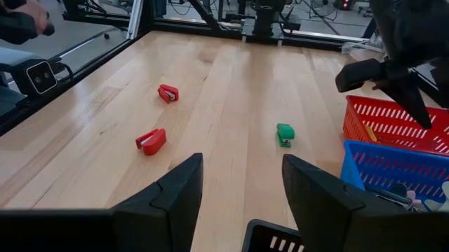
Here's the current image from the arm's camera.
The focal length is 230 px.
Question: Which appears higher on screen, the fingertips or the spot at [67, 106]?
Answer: the spot at [67, 106]

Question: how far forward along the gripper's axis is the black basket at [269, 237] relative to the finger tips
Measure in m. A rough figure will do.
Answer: approximately 0.03m

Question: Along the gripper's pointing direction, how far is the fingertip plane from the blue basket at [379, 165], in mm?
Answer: approximately 129mm

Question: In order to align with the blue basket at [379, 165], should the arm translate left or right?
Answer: right

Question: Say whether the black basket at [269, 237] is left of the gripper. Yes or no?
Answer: no

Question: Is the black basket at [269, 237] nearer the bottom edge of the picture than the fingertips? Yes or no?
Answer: yes

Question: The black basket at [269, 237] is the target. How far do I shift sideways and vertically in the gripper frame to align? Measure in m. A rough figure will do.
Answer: 0.02m right and 0.08m down

